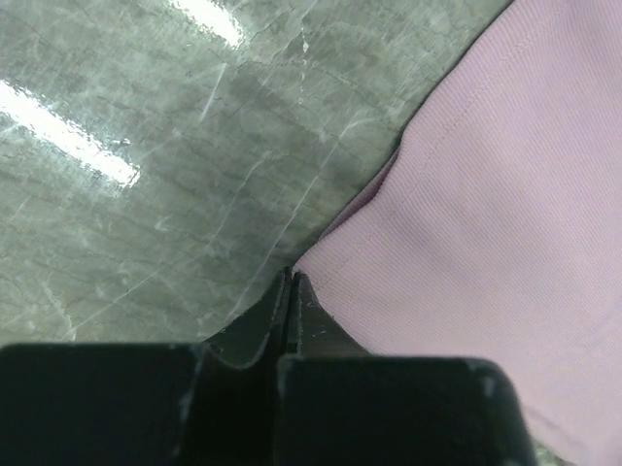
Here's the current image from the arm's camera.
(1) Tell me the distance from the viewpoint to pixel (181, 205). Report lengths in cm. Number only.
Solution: 13.6
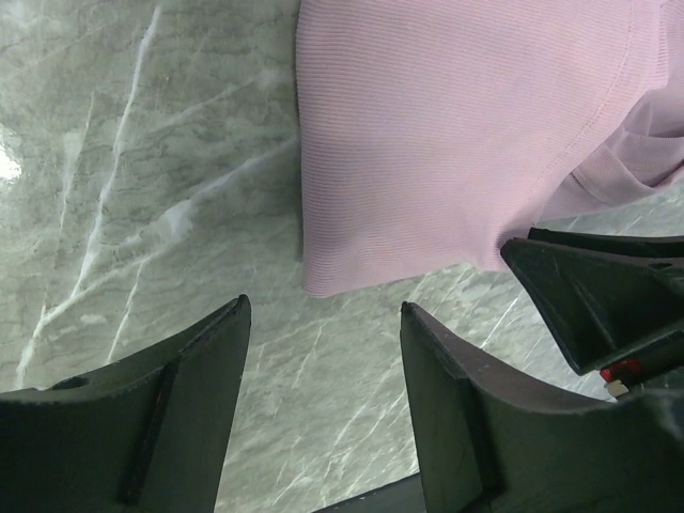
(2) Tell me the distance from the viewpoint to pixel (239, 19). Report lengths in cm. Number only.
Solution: 14.5
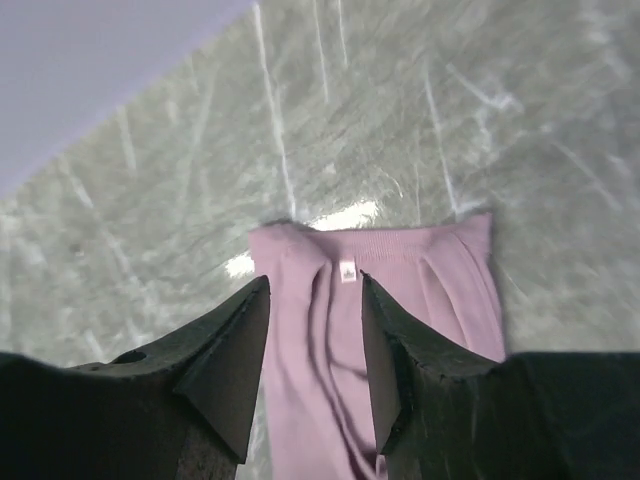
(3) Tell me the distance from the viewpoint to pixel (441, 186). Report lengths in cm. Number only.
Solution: 26.4
